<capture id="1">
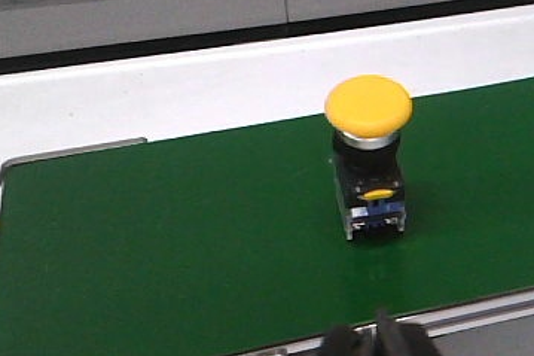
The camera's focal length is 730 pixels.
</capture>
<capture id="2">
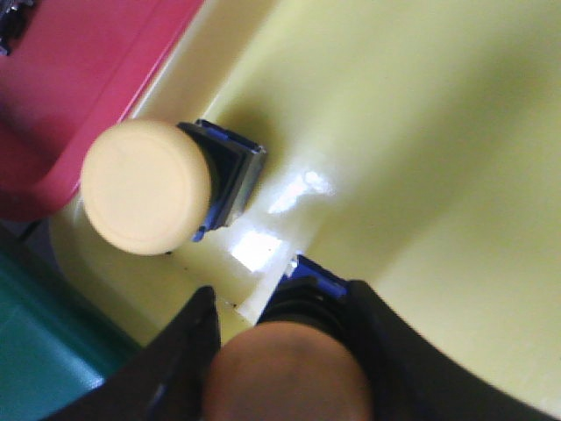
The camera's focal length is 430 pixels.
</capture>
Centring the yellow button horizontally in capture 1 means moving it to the left.
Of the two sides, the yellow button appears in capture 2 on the left.
